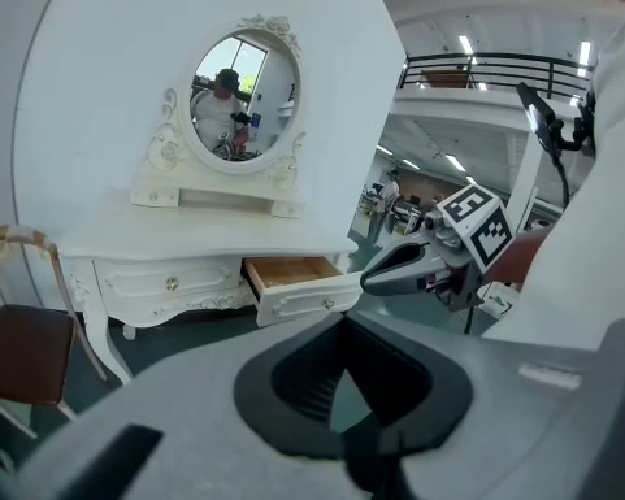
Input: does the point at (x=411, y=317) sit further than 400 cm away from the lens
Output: No
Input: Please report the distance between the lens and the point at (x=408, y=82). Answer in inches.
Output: 98.5 in
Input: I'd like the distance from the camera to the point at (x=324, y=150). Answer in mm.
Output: 987 mm
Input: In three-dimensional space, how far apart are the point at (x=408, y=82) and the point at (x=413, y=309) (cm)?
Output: 377.4 cm
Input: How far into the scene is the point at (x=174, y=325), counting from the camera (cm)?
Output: 103.6 cm
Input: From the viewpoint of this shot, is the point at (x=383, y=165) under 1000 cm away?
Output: Yes
